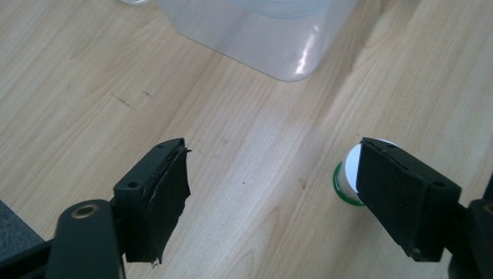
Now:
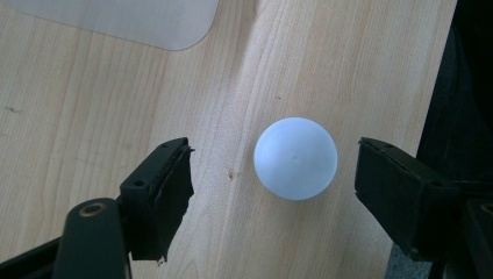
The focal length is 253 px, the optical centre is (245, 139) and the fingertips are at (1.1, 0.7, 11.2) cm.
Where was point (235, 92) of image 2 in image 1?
[323, 121]
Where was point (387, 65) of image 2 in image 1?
[456, 130]
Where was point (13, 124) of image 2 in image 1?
[144, 104]
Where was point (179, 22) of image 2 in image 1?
[290, 62]
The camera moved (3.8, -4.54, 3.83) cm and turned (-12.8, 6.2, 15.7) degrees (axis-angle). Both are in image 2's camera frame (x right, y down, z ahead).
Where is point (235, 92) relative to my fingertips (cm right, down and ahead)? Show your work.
In image 1: (323, 121)
Lens distortion: small
Without the rotation = (323, 121) rotated by (12.8, -6.2, -15.7) degrees = (282, 47)
Shift in x = 282 - 235 = 47 px
Pixels from centre = 282 - 245 = 37 px
Depth = (focal length * move right - pixels from centre * move ahead) / shift = (253 * 3.8 - 37 * 3.83) / 47 = (961.4 - 141.71) / 47 = 819.69 / 47 = 17.4 cm
Right of the camera = (x - centre x) * depth / focal length = (235 - 245) * 17.4 / 253 = -0.7 cm
Down from the camera = (y - centre y) * depth / focal length = (92 - 139) * 17.4 / 253 = -3.2 cm
From the fingertips = (right, down, depth) - fingertips = (-0.7, -3.2, 17.4) - (1.1, 0.7, 11.2) = (-1.8, -3.9, 6.2) cm
Would the fingertips close on that exact spot? no
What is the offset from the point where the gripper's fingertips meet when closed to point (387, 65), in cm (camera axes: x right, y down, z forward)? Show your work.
In image 1: (456, 130)
Lens distortion: small
Without the rotation = (456, 130) rotated by (12.8, -6.2, -15.7) degrees = (406, 23)
Shift in y = 23 - 65 = -42 px
Pixels from centre = 23 - 139 = -116 px
Depth = (focal length * move down - pixels from centre * move ahead) / shift = (253 * (-4.54) - (-116) * 3.83) / (-42) = (-1148.62 - (-444.28)) / (-42) = -704.34 / (-42) = 16.8 cm
Right of the camera ≈ 9.6 cm
Down from the camera ≈ -4.9 cm
From the fingertips = (right, down, depth) - fingertips = (9.6, -4.9, 16.8) - (1.1, 0.7, 11.2) = (8.5, -5.6, 5.6) cm
Would the fingertips close on that exact spot? no
